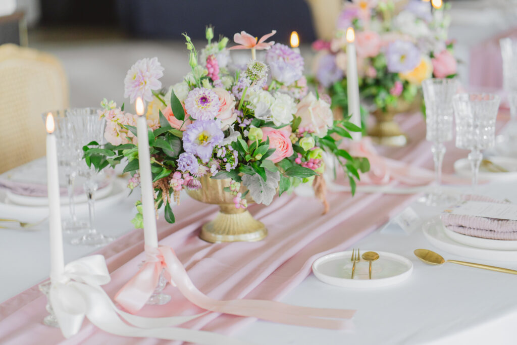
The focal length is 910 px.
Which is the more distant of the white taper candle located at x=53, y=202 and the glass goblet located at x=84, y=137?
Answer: That would be the glass goblet.
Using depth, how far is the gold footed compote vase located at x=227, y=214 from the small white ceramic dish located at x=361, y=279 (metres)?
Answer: roughly 0.29m
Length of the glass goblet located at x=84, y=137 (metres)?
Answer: I make the glass goblet located at x=84, y=137 about 0.22m.
